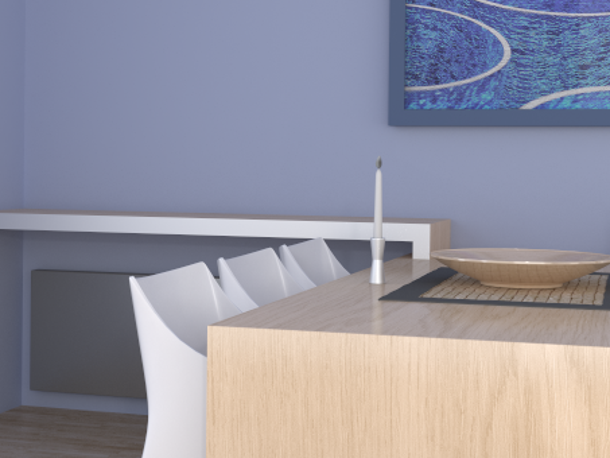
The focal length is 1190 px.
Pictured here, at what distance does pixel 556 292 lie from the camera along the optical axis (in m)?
3.06

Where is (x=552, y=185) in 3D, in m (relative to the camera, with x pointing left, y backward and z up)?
(-0.92, -4.46, 0.16)

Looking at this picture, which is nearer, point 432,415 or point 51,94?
point 432,415

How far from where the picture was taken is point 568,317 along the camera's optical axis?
2580mm

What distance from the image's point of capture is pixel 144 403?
16.3 ft

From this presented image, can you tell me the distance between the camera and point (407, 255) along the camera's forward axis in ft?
14.2

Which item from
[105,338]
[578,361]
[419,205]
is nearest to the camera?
[578,361]

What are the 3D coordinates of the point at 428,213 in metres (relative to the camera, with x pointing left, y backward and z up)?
(-0.47, -4.60, 0.06)

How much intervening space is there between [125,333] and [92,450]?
2.18ft

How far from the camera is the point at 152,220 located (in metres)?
4.41

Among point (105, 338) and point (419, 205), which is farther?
point (105, 338)

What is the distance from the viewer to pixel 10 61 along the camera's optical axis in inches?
193

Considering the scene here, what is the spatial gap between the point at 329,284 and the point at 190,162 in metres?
1.78

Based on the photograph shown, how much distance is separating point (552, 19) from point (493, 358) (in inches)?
96.1

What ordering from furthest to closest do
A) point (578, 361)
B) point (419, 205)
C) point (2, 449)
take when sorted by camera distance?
1. point (419, 205)
2. point (2, 449)
3. point (578, 361)

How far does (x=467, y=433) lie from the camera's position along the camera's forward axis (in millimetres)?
2234

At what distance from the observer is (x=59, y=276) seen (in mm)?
4948

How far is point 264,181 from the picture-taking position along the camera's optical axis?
4770mm

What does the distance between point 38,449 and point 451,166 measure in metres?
1.86

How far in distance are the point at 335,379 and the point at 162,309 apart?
0.69 meters

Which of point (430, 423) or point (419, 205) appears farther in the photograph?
point (419, 205)

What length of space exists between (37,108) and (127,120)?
0.42 m

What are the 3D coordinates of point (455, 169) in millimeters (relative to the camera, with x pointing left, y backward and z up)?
(-574, -4560, 229)
